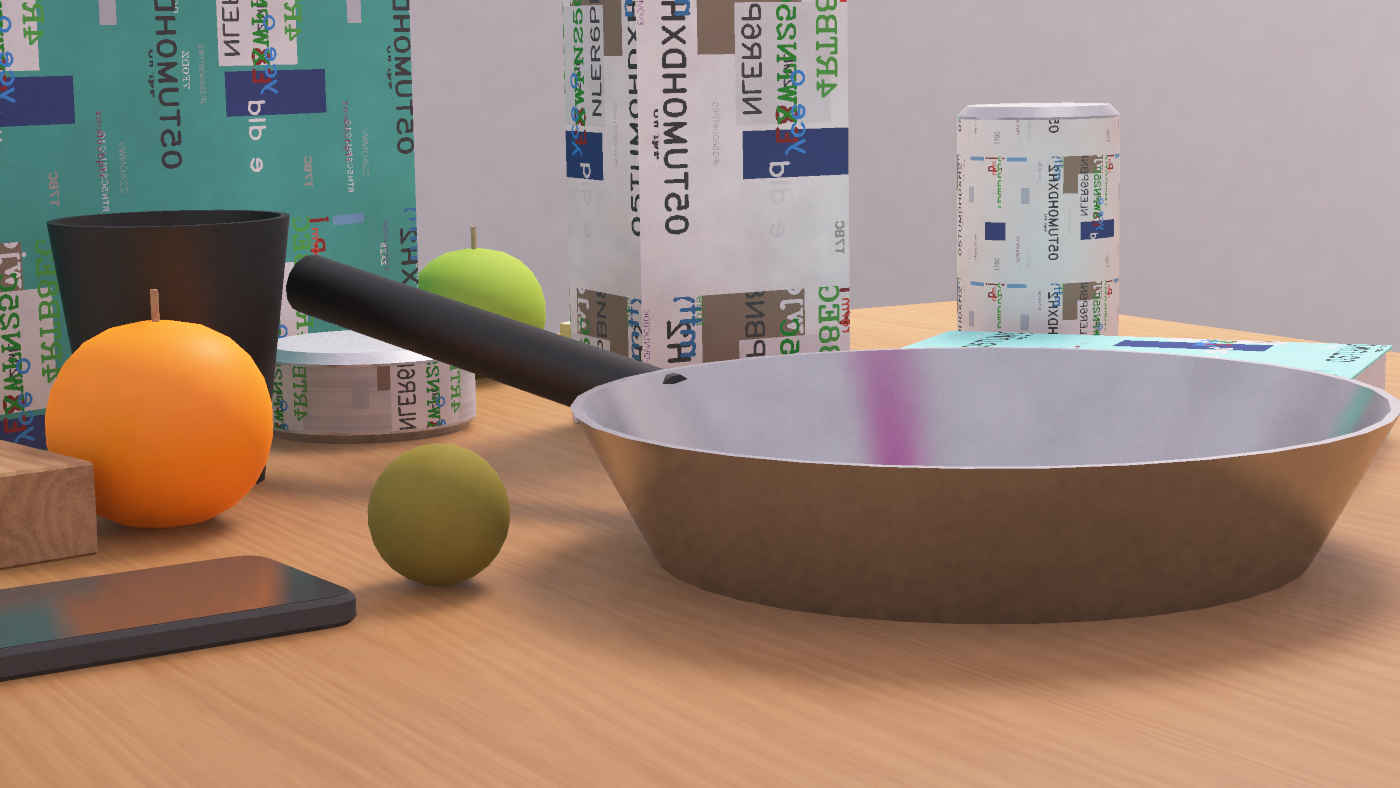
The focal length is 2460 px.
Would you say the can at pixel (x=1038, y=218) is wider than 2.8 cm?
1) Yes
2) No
1)
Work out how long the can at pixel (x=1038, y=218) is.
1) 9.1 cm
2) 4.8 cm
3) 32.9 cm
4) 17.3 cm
1)
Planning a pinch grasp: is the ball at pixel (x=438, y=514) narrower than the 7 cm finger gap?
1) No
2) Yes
2)
